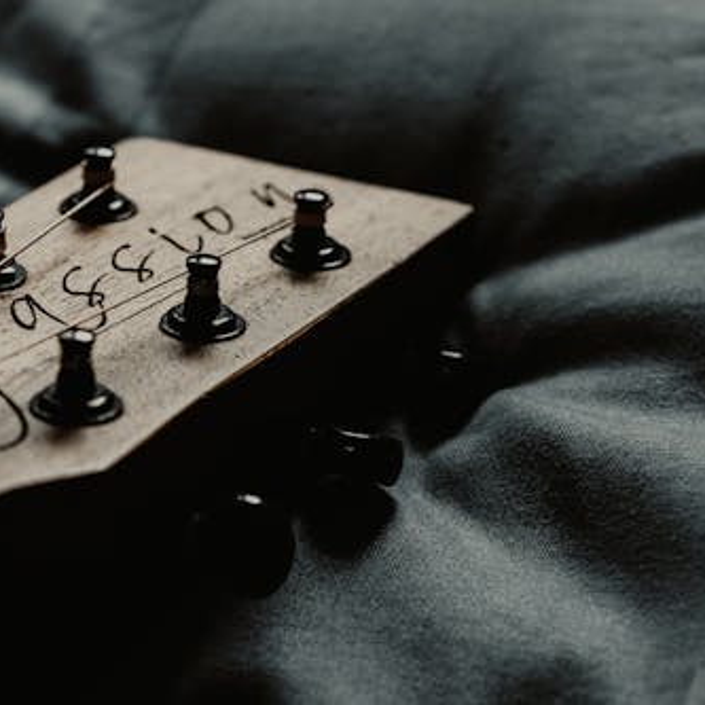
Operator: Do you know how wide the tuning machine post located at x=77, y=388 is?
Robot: about 1.6 cm
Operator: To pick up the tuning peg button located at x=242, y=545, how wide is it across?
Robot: about 1.8 cm
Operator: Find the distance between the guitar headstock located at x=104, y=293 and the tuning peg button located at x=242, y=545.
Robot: about 8.1 cm
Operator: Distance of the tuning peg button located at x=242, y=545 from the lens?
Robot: about 35.8 cm
